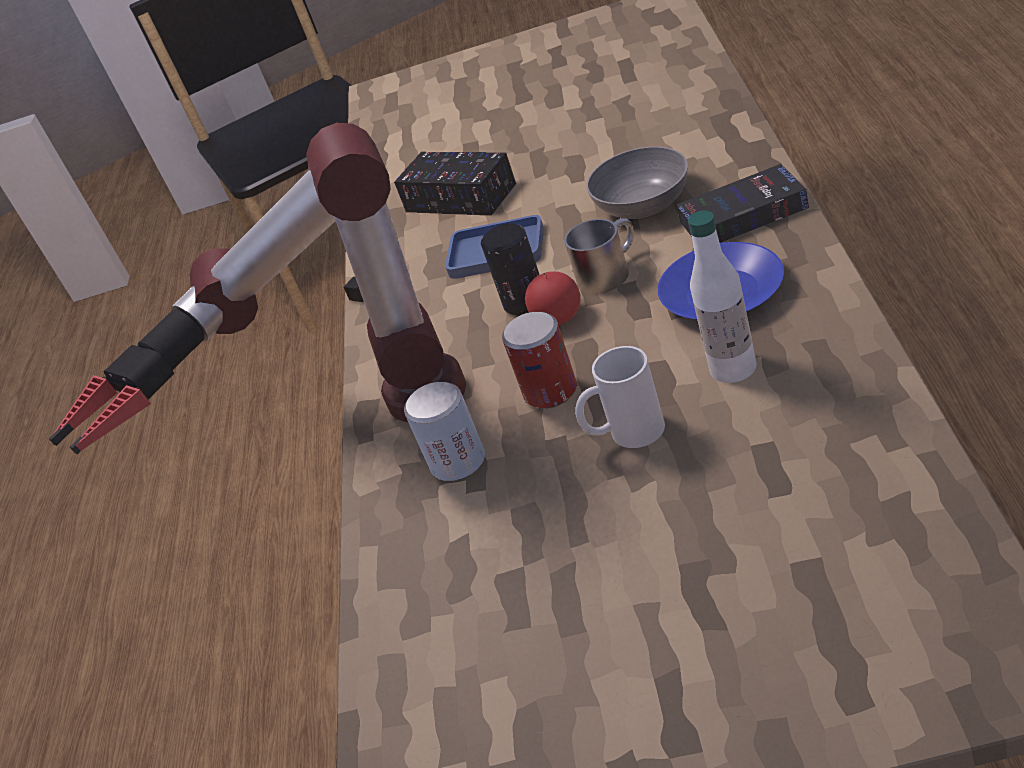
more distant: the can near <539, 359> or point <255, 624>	Point <255, 624>.
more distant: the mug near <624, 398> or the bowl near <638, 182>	The bowl.
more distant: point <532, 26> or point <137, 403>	Point <532, 26>.
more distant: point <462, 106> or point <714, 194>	Point <462, 106>.
